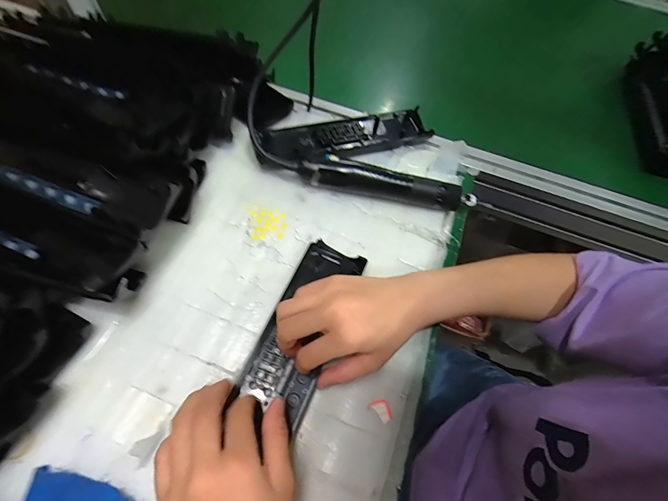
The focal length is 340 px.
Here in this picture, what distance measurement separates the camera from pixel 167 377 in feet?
1.038

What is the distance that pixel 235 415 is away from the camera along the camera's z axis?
0.251m

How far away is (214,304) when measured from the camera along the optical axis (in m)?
0.351

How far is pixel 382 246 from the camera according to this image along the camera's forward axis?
1.307 ft

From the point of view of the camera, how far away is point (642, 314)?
251 millimetres

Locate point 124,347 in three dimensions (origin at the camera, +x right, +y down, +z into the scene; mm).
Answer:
(-200, 93, 326)

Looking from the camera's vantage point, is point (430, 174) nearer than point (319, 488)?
No

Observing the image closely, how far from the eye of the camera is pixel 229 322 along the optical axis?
344 mm

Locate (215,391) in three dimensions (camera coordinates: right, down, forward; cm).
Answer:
(-9.4, 11.2, 27.2)

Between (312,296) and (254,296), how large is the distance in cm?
9.4

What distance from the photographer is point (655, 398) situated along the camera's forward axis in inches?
8.31

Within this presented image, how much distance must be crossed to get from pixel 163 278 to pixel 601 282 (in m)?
0.422

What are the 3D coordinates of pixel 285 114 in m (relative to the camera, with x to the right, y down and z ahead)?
(-0.068, -0.190, 0.477)

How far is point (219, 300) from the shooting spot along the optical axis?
0.354 m

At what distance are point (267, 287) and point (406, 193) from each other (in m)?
0.199

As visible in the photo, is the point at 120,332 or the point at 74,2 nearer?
the point at 120,332

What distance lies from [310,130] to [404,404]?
35.6 cm

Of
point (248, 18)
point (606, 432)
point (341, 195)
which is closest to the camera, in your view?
point (606, 432)

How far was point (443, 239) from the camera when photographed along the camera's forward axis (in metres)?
0.411

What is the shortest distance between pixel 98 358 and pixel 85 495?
0.108 m

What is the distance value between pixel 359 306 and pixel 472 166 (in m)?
0.306

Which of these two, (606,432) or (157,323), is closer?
(606,432)

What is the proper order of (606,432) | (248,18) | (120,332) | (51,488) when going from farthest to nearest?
(248,18)
(120,332)
(51,488)
(606,432)
